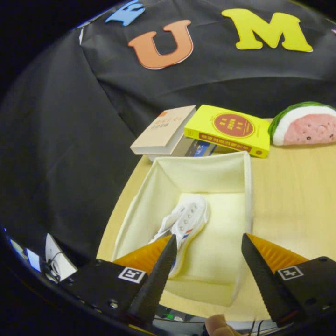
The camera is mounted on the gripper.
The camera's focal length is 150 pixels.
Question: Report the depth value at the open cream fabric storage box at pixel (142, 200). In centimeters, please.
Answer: 29 centimeters

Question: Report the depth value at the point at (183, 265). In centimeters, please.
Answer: 27 centimeters

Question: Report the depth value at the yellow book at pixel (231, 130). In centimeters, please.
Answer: 42 centimeters

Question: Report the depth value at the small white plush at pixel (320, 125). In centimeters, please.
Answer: 25 centimeters

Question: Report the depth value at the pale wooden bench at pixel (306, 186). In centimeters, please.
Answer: 25 centimeters

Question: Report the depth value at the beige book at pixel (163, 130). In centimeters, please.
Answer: 51 centimeters

